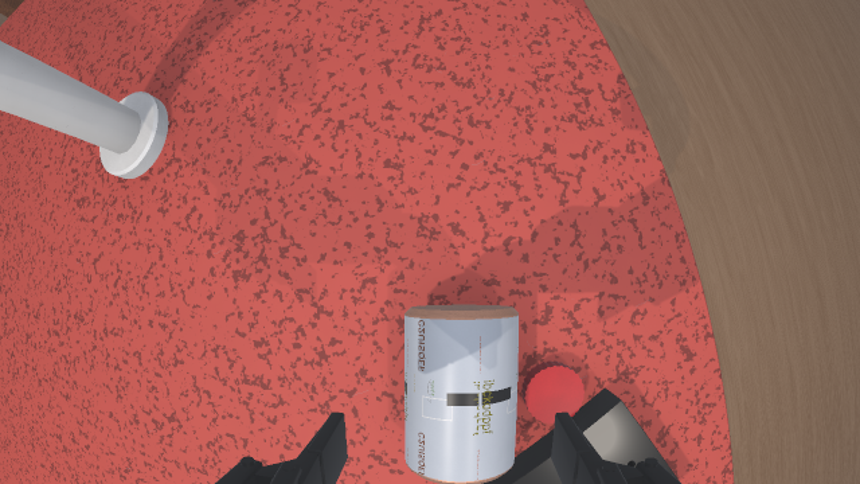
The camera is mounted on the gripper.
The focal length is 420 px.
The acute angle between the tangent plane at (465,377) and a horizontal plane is 5°.
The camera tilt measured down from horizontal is 82°.
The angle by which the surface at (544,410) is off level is 0°.
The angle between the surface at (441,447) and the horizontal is 17°.
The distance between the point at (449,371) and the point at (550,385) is 9.0 cm.
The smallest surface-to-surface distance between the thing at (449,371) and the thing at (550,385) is 1.1 cm.
